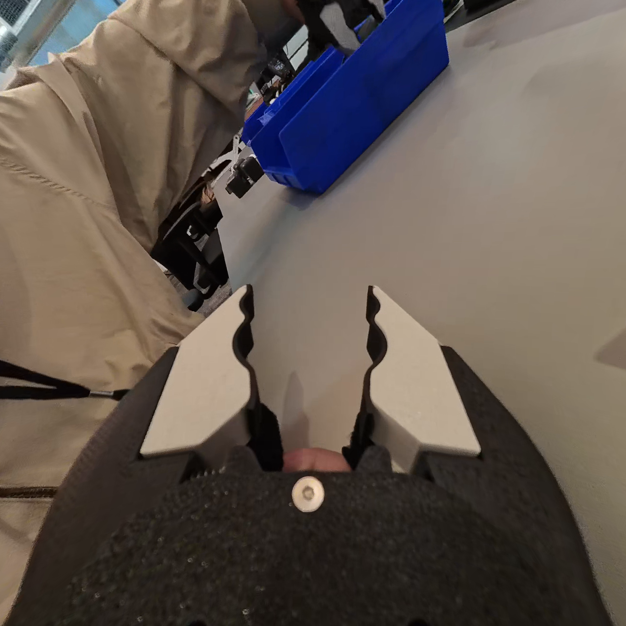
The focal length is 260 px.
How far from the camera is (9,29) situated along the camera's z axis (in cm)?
274.1

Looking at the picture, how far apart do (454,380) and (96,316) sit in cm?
33.3

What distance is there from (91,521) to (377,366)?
0.241 ft

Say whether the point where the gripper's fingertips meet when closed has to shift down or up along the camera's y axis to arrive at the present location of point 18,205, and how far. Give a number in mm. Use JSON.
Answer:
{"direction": "up", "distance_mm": 88}

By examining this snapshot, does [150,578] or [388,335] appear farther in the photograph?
[388,335]

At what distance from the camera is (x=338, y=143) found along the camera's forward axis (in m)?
0.38

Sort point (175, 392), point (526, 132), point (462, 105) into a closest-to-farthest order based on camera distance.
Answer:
point (175, 392) < point (526, 132) < point (462, 105)

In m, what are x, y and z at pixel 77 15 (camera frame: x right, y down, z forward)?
(-2.981, -3.770, 3.329)

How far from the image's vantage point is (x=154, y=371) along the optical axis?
81 millimetres

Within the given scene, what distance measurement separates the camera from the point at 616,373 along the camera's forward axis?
0.11 metres

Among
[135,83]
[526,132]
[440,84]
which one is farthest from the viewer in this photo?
[440,84]

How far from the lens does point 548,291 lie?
13.9cm

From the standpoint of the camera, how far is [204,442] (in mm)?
62

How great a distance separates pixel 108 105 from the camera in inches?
12.88

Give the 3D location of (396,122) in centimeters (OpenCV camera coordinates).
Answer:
(12.4, -28.1, 38.7)

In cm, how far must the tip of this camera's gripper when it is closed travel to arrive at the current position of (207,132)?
39.9

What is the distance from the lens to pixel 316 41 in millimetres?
371

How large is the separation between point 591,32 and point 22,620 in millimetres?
456

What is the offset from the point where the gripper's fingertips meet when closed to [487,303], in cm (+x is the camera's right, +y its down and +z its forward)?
(10.4, 0.9, 0.3)

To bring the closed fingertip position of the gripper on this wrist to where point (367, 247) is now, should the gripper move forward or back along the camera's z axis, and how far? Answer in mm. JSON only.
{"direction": "forward", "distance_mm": 108}

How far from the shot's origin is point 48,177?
27.6 cm

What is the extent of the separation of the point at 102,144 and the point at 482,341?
0.47 metres

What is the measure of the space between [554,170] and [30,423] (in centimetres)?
43.1

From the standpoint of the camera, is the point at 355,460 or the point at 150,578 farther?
the point at 355,460

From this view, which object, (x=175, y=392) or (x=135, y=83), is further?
(x=135, y=83)

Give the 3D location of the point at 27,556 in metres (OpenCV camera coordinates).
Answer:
(-0.185, 0.158, 0.170)

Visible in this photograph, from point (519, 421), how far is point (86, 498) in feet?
0.50
